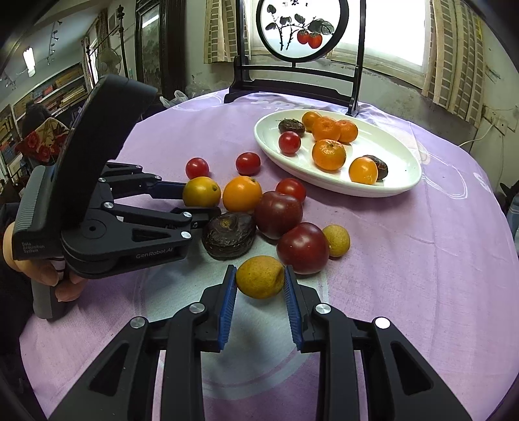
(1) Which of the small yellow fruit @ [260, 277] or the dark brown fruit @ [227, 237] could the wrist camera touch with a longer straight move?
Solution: The dark brown fruit.
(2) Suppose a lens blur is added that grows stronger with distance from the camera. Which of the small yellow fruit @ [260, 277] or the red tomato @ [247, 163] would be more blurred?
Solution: The red tomato.
